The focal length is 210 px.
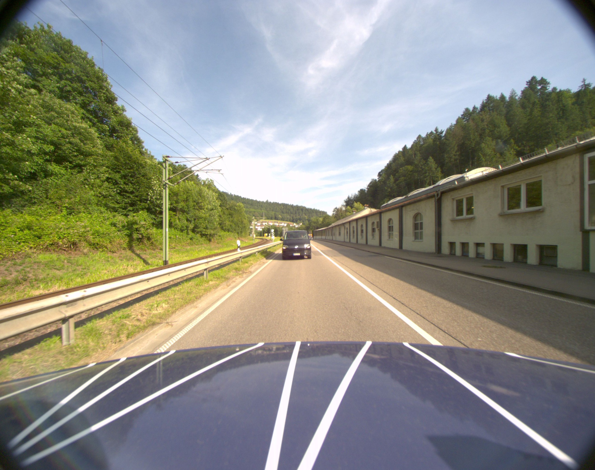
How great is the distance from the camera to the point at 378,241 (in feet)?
80.3

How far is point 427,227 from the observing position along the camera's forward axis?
15095mm

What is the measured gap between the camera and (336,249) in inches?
876

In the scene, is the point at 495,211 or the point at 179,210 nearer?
the point at 495,211

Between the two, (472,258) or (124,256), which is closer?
(472,258)

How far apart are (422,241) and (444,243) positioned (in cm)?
269

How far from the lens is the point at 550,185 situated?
7.59 m

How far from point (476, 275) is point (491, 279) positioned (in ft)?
2.44

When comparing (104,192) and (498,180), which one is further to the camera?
(104,192)

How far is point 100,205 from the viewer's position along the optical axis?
970 inches

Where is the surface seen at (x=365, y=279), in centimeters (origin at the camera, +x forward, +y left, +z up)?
(767, -247, -154)

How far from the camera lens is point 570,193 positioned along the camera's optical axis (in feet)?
23.1

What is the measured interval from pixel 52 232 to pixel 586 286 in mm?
24354

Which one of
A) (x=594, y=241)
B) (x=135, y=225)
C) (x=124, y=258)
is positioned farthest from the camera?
(x=135, y=225)

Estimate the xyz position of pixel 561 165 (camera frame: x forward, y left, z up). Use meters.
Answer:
(7.26, -9.12, 2.51)

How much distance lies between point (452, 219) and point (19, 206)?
29.7m

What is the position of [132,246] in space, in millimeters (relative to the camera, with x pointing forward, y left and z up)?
(19085, 15203, -792)

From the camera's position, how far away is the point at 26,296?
808cm

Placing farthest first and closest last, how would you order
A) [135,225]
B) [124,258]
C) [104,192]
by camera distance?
[104,192] → [135,225] → [124,258]

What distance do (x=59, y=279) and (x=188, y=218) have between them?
21874 mm

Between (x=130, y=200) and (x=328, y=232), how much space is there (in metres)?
53.1

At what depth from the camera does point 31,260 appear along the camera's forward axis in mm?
11371

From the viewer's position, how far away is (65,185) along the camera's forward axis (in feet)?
64.9
